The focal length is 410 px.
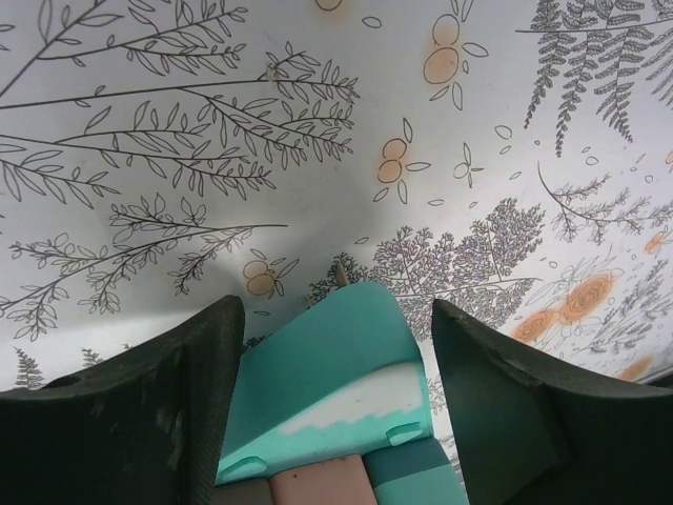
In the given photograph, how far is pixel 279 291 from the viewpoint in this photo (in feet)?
0.514

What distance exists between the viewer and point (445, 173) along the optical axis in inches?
6.09

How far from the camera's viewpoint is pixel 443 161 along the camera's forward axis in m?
0.152

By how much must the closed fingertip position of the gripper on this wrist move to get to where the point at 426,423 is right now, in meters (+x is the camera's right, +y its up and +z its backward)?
(0.036, -0.049, -0.013)

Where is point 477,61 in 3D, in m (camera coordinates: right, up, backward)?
(0.047, 0.063, -0.133)

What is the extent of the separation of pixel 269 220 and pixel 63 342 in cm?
7.8

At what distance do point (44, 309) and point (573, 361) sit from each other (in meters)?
0.328

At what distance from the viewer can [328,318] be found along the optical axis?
13.2cm

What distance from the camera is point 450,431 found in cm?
28.9

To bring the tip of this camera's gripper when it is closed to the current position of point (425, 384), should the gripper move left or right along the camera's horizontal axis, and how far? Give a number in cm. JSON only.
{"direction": "right", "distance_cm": 3.0}

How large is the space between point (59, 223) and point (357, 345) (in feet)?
0.298

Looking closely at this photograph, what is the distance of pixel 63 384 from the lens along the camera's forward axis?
7.3 centimetres

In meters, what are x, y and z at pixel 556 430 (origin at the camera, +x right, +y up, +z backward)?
(0.034, -0.027, -0.062)

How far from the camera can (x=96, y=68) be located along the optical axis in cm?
9.6

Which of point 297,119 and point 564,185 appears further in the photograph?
point 564,185

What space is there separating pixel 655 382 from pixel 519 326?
295mm

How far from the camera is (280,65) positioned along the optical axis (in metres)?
0.111

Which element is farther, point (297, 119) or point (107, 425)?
point (297, 119)

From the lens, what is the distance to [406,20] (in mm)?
117

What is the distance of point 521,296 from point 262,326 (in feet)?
0.474

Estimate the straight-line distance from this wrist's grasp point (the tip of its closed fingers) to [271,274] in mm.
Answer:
26

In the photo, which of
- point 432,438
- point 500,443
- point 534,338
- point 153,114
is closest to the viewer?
point 500,443

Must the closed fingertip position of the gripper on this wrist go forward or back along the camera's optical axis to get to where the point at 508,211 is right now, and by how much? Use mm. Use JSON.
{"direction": "forward", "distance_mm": 32}

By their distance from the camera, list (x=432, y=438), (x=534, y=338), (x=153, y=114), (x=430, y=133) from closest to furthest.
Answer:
(x=153, y=114) < (x=430, y=133) < (x=432, y=438) < (x=534, y=338)

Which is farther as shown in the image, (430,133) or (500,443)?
(430,133)

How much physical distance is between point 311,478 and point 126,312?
0.300 feet

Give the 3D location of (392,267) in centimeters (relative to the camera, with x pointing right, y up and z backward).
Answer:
(2.5, -0.6, -17.3)
